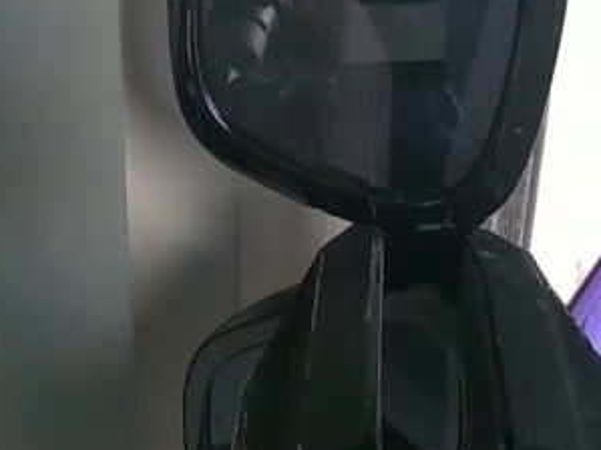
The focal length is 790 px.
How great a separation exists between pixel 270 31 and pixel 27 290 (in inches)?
2.02

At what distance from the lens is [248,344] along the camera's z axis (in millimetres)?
120

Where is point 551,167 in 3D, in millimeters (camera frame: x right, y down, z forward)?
(77, -18, 237)

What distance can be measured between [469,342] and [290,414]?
25 mm

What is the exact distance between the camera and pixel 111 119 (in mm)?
112

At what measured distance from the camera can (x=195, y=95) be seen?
0.357 feet

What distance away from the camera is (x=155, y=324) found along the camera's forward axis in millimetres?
162

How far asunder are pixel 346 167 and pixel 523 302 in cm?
3.1

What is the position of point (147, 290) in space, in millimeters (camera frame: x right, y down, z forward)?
(-30, 13, 158)

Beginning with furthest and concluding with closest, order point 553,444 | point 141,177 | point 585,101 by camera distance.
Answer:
point 585,101 → point 141,177 → point 553,444

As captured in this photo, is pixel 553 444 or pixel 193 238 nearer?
pixel 553 444

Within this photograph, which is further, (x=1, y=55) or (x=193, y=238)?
(x=193, y=238)

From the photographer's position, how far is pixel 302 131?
0.111 m

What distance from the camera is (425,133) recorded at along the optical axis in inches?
4.37

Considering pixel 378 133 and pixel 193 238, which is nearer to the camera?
pixel 378 133

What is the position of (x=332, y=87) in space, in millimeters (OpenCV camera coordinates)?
(5, -19, 110)

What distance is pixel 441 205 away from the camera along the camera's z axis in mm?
113

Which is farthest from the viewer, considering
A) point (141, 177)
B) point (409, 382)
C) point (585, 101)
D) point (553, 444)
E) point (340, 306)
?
point (585, 101)

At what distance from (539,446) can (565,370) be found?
0.041 ft

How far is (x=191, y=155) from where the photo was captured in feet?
0.505

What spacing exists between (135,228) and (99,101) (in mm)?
45

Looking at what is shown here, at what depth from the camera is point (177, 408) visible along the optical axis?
0.173 m
